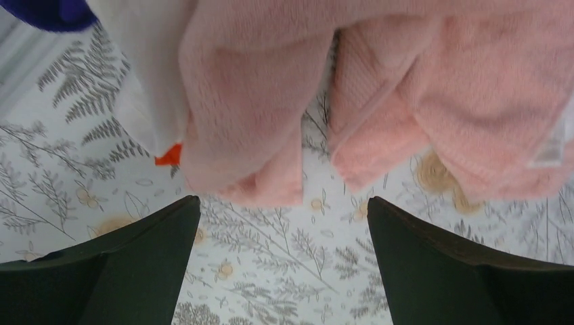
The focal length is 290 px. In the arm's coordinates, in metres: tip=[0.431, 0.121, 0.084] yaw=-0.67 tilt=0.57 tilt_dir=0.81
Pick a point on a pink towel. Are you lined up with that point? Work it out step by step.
Pink towel: pixel (453, 74)
Going straight down, the gripper lands at: (279, 165)
Gap right in the image: about 0.110 m
Gap up in the image: about 0.064 m
Image right, in the arm's axes = (cos(yaw), sin(yaw)) = (cos(-0.67), sin(-0.67)) = (0.784, -0.621)
Image up, in the arm's axes = (-sin(yaw), cos(yaw)) = (0.621, 0.784)
Move = gap right * image right + gap up * image up = 0.110 * (0.784, -0.621) + 0.064 * (0.621, 0.784) = (0.126, -0.018) m
Target = tip + move = (0.431, 0.121) + (0.126, -0.018) = (0.557, 0.103) m
Length of the move = sqrt(0.126^2 + (-0.018)^2) = 0.127 m
Lined up (within 0.02 m)? 0.127 >= 0.02, so no
